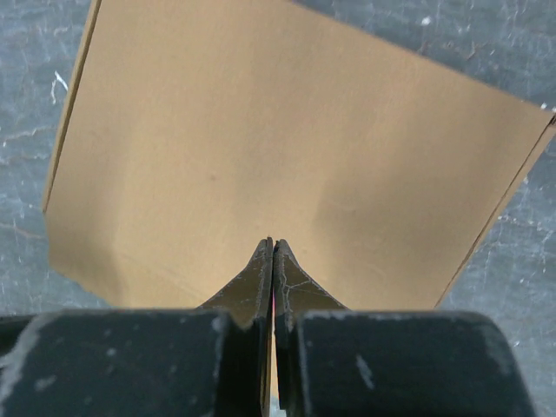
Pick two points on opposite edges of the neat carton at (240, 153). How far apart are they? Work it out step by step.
Real span ~ 28.3 cm
Opposite edges: (53, 152), (537, 156)
Span in the image = sqrt((537 - 53)**2 + (156 - 152)**2) = 484 px
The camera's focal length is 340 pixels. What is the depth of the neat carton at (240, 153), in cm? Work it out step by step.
Depth = focal length * real span / span in the image = 340 * 28.3 / 484 = 19.9 cm
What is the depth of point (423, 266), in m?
0.191
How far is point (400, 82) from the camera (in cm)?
17.3
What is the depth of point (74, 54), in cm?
27.2
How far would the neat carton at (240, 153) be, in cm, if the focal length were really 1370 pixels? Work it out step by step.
Depth = focal length * real span / span in the image = 1370 * 28.3 / 484 = 80.1 cm
